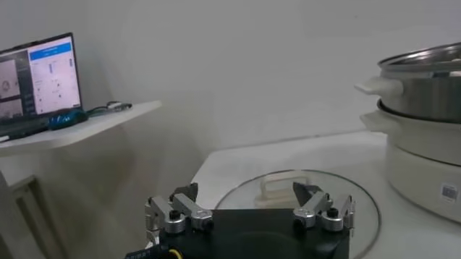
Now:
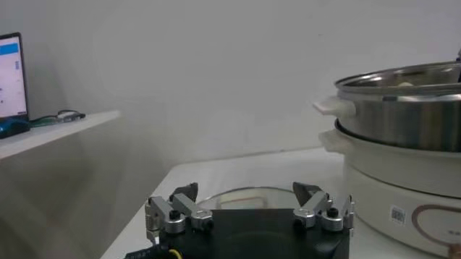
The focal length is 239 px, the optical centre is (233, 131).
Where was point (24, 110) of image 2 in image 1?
[78, 103]
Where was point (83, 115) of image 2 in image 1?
[130, 105]
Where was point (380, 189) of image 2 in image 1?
[428, 168]
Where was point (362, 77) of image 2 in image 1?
[408, 55]
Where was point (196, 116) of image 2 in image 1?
[231, 104]
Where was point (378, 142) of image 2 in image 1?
[428, 119]
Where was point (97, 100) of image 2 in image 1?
[139, 92]
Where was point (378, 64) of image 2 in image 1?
[422, 43]
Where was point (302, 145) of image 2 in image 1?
[337, 131]
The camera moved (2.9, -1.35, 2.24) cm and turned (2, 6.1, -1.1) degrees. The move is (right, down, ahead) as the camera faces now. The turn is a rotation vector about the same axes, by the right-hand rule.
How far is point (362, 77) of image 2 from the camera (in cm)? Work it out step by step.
Same point in image 1: (408, 55)
Lens distortion: small
With the camera's turn undone = (408, 55) rotated by (-2, -6.1, 1.1) degrees = (371, 72)
Disparity in x = 371 - 362 = 9 px, too small to triangulate
Depth ≈ 46.0 cm
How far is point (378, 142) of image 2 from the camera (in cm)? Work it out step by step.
Same point in image 1: (428, 119)
Lens distortion: small
With the camera's turn undone = (428, 119) rotated by (-2, -6.1, 1.1) degrees = (389, 131)
Disparity in x = 389 - 378 = 11 px
Pixels from centre = 389 - 233 = 156 px
Depth = (focal length * move right - pixels from centre * move ahead) / disparity = (239 * 2.9 - 156 * 2.24) / 11 = (693.1 - 349.44) / 11 = 343.66 / 11 = 31.2 cm
